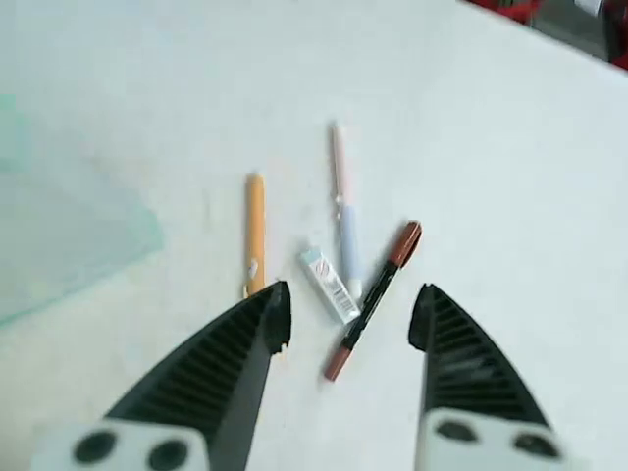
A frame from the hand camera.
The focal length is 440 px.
The estimated depth of pixel (36, 53) from the camera is 31 centimetres.
Of the brown pen at (378, 285) and pixel (563, 456), the shallower in depth is pixel (563, 456).
The depth offset of pixel (309, 141) relative to pixel (46, 303) is 7 centimetres.
The picture puts pixel (279, 61) at a depth of 36 centimetres.
